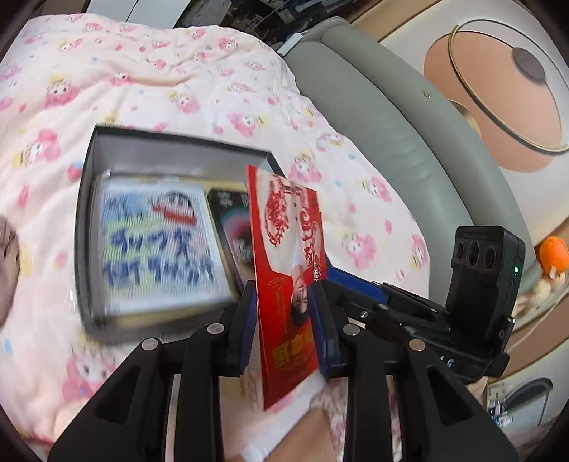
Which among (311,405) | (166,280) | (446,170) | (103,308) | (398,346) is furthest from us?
(446,170)

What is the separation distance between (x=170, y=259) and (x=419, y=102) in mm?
901

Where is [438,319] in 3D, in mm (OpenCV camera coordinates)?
(123, 71, 134)

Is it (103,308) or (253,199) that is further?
(103,308)

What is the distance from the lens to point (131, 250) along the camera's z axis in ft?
0.665

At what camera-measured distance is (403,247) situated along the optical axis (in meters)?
0.443

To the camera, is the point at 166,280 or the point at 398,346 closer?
the point at 398,346

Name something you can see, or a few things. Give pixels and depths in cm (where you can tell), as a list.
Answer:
- pink cartoon blanket (176, 87): 41.0 cm
- black box (87, 213)
- red packet (284, 256)
- blue-lettered cartoon pack (155, 249): 22.3 cm

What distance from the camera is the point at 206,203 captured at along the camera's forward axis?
308 millimetres

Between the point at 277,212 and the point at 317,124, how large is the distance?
0.624 metres

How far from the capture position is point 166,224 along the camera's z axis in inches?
9.69

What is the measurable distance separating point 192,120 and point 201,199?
215 millimetres

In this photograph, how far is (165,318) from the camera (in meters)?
0.195

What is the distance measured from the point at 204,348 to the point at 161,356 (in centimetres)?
2.0

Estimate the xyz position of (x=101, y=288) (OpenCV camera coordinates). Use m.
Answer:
(-0.186, 0.058, 0.161)

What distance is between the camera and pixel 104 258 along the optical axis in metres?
0.176

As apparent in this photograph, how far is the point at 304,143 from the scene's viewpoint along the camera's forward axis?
508mm

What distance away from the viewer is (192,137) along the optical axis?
0.270 m
